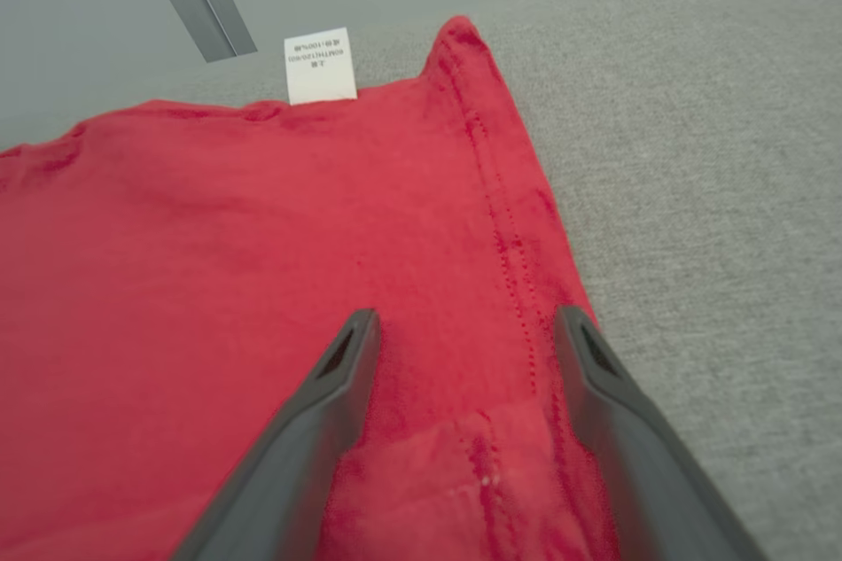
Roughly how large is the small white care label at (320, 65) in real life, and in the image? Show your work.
Physical size: about 2.6 cm
Edges: (286, 69), (352, 62)
Size in the image = sqrt((352 - 286)^2 + (69 - 62)^2) = 66 px
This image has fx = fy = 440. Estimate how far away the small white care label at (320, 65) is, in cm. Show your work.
Distance from the camera = focal length * physical size / size in the image = 440 * 2.6 / 66 = 17.3 cm
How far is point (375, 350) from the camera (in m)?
0.099
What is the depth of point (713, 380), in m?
0.090
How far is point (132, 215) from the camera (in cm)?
14.7
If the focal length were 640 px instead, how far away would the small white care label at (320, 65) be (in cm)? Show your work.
Distance from the camera = focal length * physical size / size in the image = 640 * 2.6 / 66 = 25.2 cm
